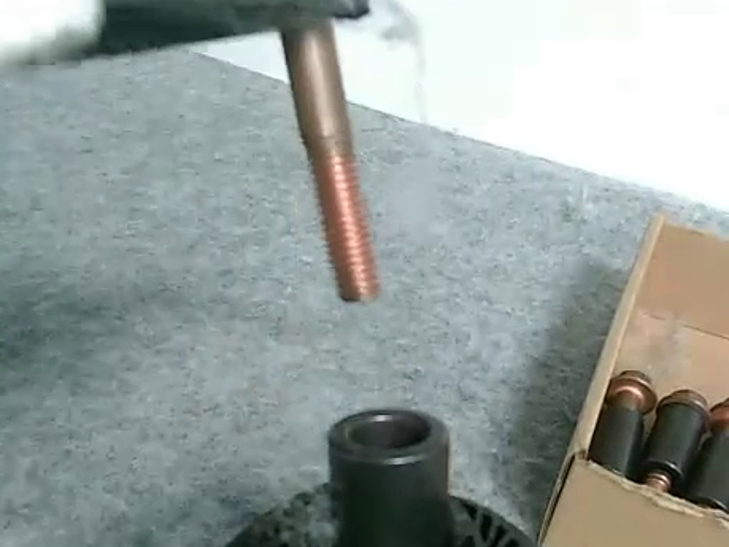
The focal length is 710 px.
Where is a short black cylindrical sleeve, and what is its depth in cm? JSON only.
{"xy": [388, 466], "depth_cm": 10.0}
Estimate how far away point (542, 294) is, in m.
0.355
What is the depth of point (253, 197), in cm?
39.4
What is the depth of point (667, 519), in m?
0.200
